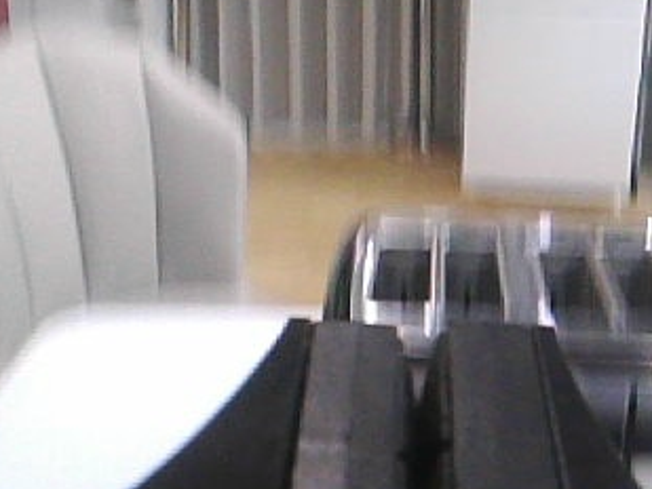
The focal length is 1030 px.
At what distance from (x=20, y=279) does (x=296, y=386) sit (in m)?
1.541

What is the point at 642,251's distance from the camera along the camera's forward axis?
28.81 inches

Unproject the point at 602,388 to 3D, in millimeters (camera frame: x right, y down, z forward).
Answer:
(159, 83, 594)

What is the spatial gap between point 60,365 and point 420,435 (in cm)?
90.6

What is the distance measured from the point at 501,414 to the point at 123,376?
0.876 m

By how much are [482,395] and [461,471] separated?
0.014 metres

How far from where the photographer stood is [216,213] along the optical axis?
1.712 metres

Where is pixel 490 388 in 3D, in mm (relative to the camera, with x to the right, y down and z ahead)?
(16, 14, 101)

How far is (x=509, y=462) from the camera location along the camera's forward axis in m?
0.089

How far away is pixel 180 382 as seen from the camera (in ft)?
3.053

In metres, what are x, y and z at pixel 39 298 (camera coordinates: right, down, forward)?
(-0.427, 0.078, 1.617)

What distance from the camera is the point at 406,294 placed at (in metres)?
0.672

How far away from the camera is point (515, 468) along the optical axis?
0.088 metres

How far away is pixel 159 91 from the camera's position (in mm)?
1696

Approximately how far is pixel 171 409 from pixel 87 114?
885 mm

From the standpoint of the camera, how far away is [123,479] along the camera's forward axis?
795 mm

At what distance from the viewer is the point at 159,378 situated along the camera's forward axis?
37.00 inches
